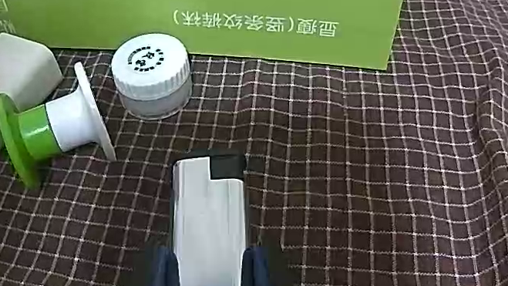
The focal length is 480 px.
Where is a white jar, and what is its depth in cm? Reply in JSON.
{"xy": [152, 73], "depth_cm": 15.5}
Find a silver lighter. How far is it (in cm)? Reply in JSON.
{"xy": [206, 274], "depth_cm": 11.0}
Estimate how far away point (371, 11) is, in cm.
15.0
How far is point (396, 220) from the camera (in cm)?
13.1
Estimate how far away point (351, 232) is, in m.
0.130
